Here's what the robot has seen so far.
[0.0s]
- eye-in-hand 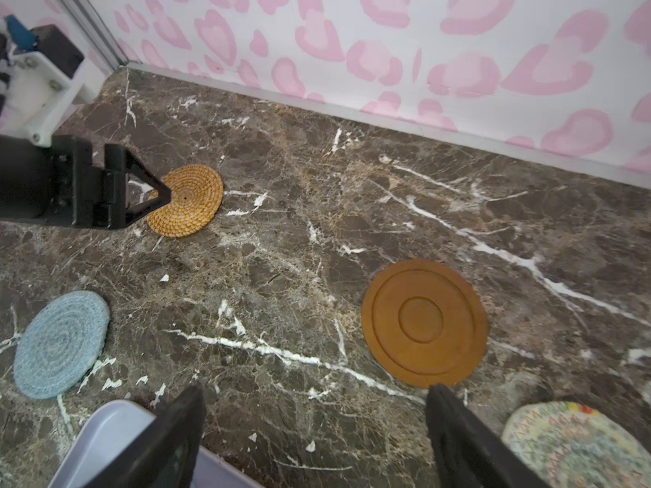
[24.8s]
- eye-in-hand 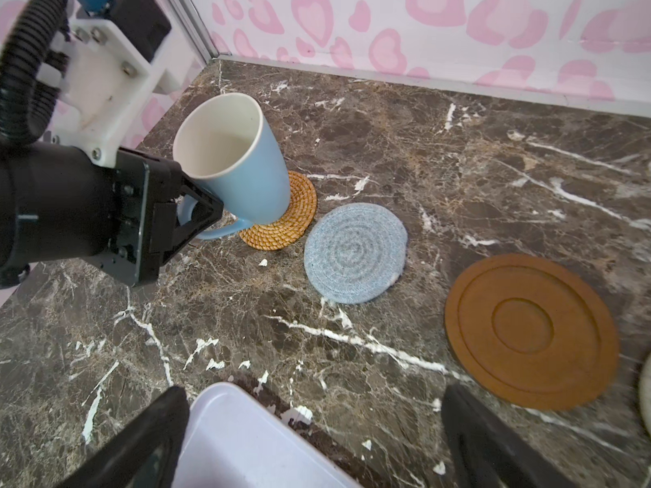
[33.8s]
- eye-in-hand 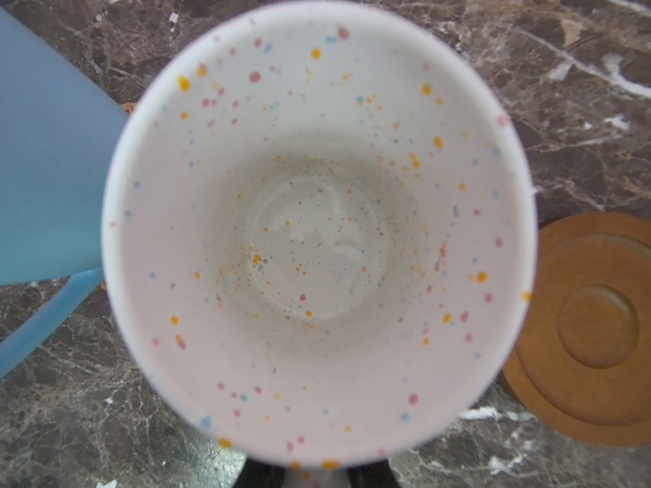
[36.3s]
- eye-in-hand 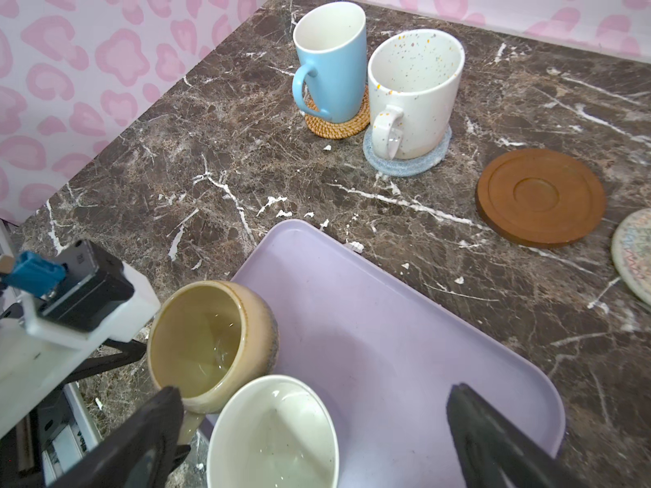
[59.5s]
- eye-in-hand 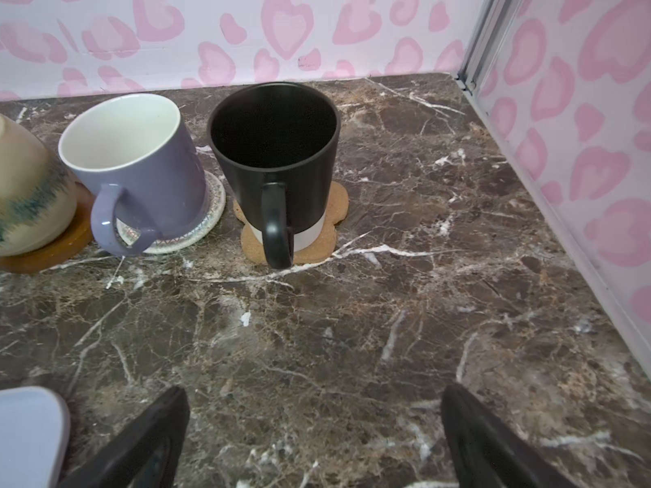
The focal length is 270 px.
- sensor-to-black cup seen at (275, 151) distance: 23 centimeters.
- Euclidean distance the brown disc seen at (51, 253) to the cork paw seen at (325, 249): 25 centimeters.
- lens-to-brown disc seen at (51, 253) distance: 24 centimeters.
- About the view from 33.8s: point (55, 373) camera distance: 16 centimeters.
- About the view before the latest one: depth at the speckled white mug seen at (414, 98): 26 centimeters.
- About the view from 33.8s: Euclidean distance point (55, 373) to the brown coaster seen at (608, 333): 31 centimeters.
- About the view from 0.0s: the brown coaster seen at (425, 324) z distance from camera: 26 centimeters.
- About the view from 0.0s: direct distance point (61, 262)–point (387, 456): 43 centimeters.
